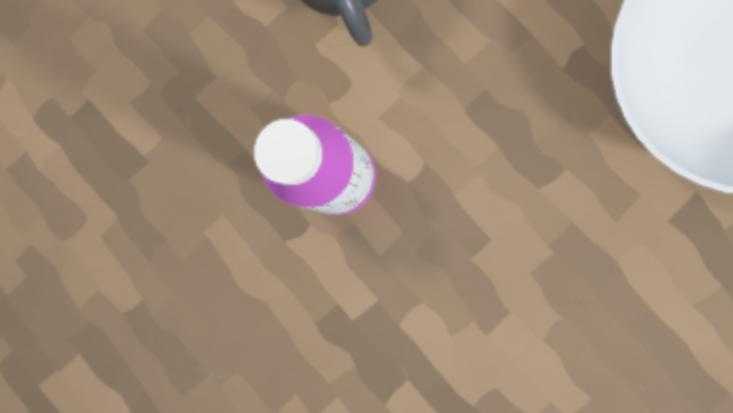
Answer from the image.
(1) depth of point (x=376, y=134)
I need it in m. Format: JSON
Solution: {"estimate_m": 0.543}
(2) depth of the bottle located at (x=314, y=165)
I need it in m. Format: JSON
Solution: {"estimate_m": 0.412}
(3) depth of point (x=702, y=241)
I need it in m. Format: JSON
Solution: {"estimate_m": 0.511}
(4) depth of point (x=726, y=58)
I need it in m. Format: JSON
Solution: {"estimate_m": 0.511}
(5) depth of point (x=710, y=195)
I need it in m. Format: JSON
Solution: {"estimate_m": 0.512}
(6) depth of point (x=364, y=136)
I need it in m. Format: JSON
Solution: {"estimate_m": 0.544}
